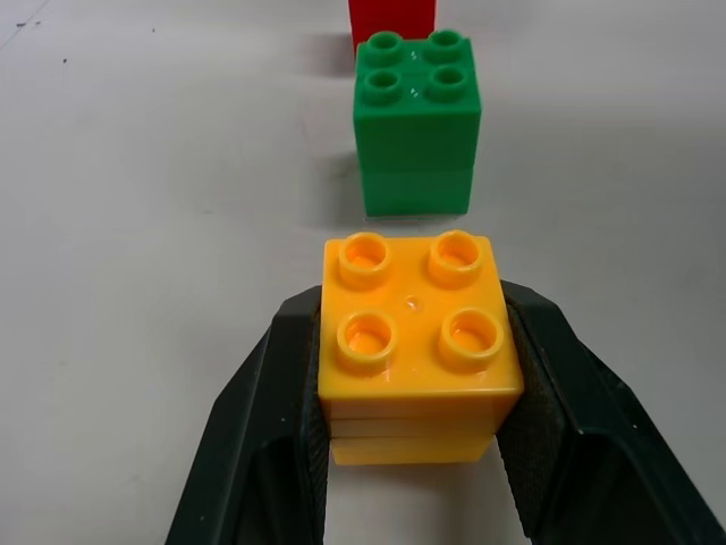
Judging by eye, pixel column 322, row 299 is 78 mm from the camera.
The depth of pixel column 437, row 307 is 76 mm.
From where the picture was taken, pixel column 368, row 421 is about 74 mm away.
Measured from the camera, pixel column 396, row 240 is 87 mm away.
Of pixel column 467, row 189 and pixel column 346, row 434, nearest the camera position is pixel column 346, row 434.
The estimated depth of pixel column 549, row 488 from the camera is 63 mm.
